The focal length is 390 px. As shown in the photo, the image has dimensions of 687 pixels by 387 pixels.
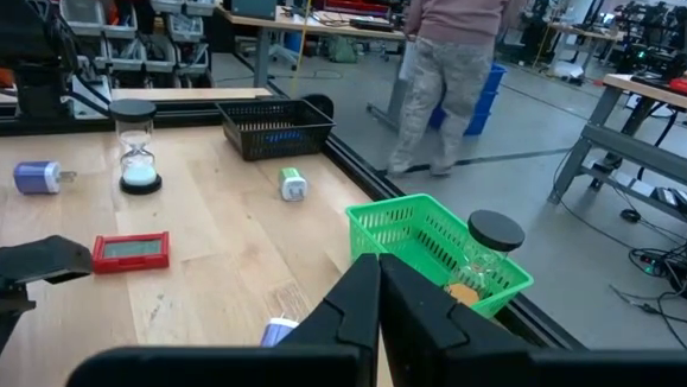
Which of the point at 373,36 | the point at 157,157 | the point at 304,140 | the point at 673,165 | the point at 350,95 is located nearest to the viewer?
the point at 157,157

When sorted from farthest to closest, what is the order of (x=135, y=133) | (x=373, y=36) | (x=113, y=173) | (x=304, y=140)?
(x=373, y=36) > (x=304, y=140) > (x=113, y=173) > (x=135, y=133)

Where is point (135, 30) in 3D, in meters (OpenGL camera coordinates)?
(-1.012, 0.793, -1.858)

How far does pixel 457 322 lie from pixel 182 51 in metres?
2.280

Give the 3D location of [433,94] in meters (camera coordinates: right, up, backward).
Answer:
(0.479, 0.527, -2.065)

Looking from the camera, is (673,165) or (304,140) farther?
(673,165)

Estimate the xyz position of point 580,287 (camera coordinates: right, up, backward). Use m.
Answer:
(1.103, -0.440, -1.777)

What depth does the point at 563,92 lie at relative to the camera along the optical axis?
521.0 cm

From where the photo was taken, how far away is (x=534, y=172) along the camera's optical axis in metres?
2.875

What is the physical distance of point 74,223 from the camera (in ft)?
1.243

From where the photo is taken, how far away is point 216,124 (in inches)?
24.95

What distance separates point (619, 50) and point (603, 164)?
13.168ft

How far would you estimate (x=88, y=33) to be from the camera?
1.746 meters

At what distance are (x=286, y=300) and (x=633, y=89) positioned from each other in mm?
2359

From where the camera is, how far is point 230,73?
10.893 feet

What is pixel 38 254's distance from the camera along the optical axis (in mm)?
210

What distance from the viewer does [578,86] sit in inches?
219.05

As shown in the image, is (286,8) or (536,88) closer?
(286,8)

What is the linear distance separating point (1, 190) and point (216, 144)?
0.259m

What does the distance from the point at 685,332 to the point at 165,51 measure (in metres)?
2.762

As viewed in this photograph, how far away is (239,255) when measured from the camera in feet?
1.252

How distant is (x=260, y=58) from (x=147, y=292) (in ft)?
7.586

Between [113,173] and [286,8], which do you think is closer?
[113,173]
